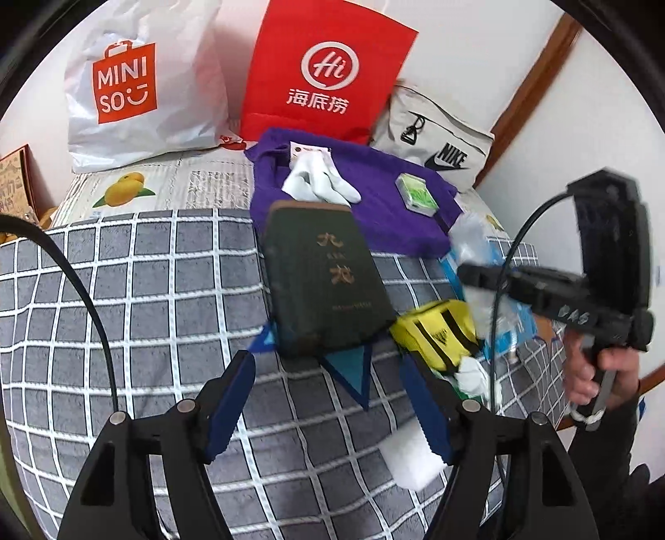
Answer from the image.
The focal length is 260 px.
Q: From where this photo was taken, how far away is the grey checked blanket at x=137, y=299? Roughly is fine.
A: about 17 cm
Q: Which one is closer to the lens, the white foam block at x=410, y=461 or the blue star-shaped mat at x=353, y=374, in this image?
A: the white foam block
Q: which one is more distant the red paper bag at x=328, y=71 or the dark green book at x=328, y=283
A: the red paper bag
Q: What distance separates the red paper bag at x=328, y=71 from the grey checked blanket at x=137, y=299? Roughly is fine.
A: about 38 cm
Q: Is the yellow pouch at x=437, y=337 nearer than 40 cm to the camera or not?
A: yes
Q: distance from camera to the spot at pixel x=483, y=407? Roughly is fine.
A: about 7 cm
